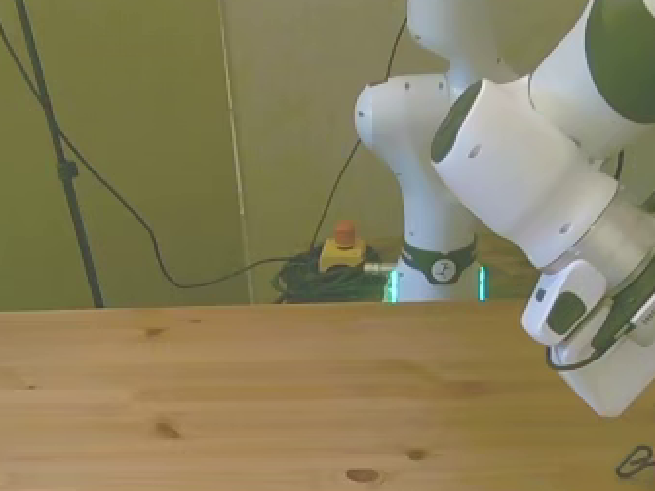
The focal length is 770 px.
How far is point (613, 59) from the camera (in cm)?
52.6
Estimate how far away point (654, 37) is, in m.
0.513
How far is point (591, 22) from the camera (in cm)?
53.9
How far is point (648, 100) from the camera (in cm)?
53.6
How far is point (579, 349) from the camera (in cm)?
59.4
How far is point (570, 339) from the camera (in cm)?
58.7
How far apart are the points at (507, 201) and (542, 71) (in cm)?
11.7
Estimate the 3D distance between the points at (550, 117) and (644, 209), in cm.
9.9
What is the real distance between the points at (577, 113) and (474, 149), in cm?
8.8
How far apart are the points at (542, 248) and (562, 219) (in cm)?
2.7
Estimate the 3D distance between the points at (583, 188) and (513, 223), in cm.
5.4
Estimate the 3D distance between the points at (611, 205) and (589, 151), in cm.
6.4
